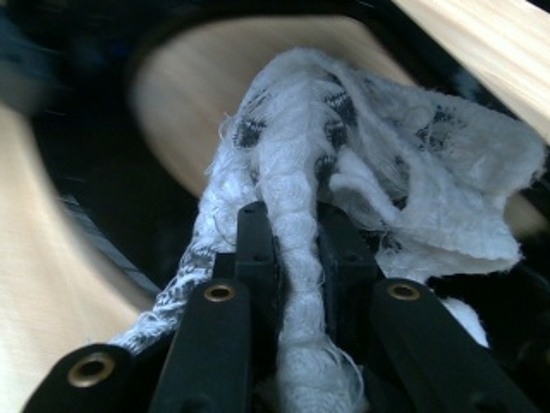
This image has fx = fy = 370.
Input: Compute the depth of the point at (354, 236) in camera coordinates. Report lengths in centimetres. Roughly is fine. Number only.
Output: 8
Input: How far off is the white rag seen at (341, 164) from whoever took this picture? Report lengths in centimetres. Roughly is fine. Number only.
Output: 10
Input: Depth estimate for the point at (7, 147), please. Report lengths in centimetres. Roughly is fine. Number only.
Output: 14
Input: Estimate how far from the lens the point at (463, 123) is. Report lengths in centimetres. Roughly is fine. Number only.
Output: 9
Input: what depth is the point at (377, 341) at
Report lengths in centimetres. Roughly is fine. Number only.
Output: 6
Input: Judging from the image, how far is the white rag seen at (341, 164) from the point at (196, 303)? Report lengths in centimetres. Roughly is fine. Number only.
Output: 5
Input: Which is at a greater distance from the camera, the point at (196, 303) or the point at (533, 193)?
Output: point at (533, 193)
